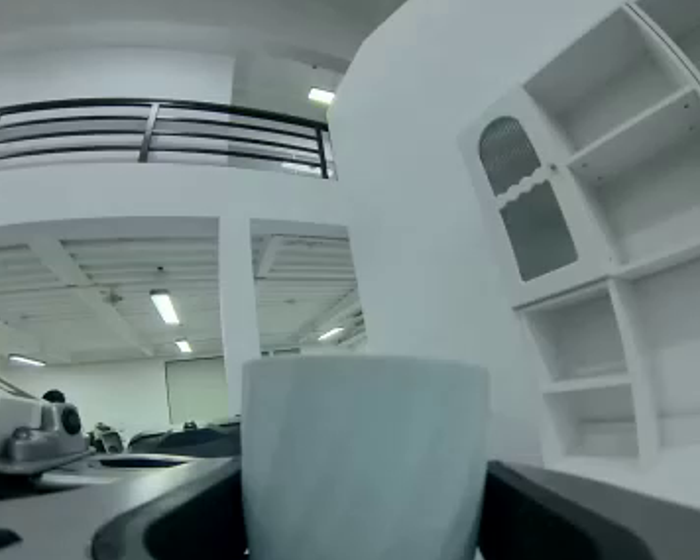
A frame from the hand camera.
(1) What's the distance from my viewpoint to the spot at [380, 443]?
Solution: 0.070 m.
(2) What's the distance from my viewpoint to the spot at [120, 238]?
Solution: 2.278 m.
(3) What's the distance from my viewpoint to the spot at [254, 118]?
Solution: 2.723 m.
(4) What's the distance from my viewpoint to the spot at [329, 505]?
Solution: 0.067 m.
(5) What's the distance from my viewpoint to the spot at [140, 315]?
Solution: 3.915 m.
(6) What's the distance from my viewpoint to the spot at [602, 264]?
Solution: 0.586 m.
